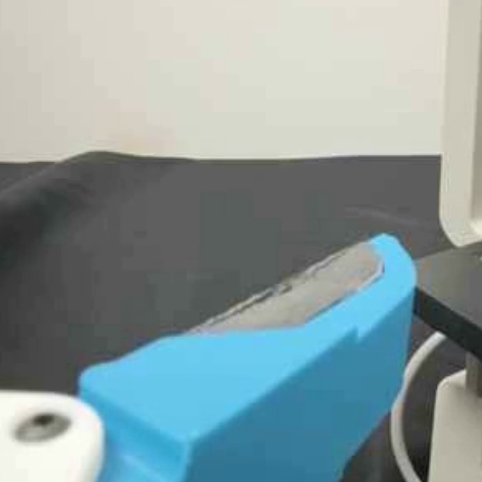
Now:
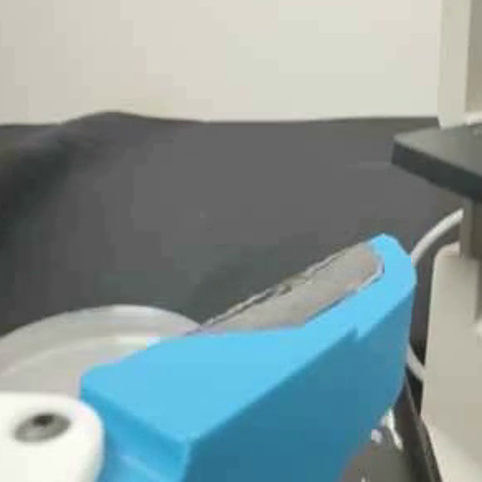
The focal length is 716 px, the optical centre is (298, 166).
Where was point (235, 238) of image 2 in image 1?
[223, 301]
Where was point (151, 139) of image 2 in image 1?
[138, 182]
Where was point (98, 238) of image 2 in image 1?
[79, 301]
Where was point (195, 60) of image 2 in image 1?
[185, 98]
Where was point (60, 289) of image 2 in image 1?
[36, 365]
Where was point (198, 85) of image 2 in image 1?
[189, 123]
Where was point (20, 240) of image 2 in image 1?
out of view
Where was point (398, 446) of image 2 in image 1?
out of view
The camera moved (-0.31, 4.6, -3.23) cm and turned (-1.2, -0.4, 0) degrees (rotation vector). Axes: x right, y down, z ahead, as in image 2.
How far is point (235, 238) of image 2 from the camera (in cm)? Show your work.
Same point in image 1: (223, 301)
Lens distortion: small
Without the rotation = (223, 301) rotated by (1.2, 0.4, 0) degrees = (228, 285)
Parallax in y = 285 - 238 = 47 px
Pixels from centre = 285 - 166 = 119 px
Depth = (focal length × move down - pixels from centre × move ahead) / parallax = (716 × 4.6 - 119 × (-3.23)) / 47 = (3293.6 - (-384.37)) / 47 = 3677.97 / 47 = 78.3 cm
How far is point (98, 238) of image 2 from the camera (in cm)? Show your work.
Same point in image 1: (79, 301)
Lens distortion: small
Without the rotation = (79, 301) rotated by (1.2, 0.4, 0) degrees = (85, 285)
Parallax in y = 285 - 238 = 47 px
Pixels from centre = 285 - 166 = 119 px
Depth = (focal length × move down - pixels from centre × move ahead) / parallax = (716 × 4.6 - 119 × (-3.23)) / 47 = (3293.6 - (-384.37)) / 47 = 3677.97 / 47 = 78.3 cm
